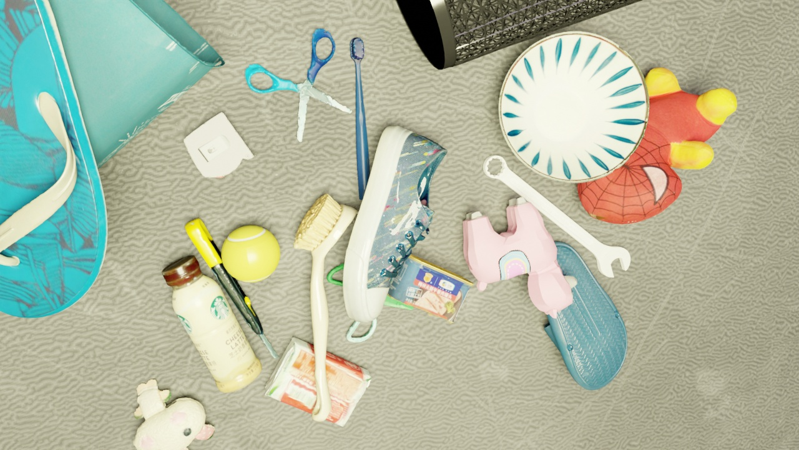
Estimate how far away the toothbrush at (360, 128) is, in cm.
67.9
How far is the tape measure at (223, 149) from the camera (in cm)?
64.3
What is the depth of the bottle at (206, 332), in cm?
66.5
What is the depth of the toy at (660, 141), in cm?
73.0
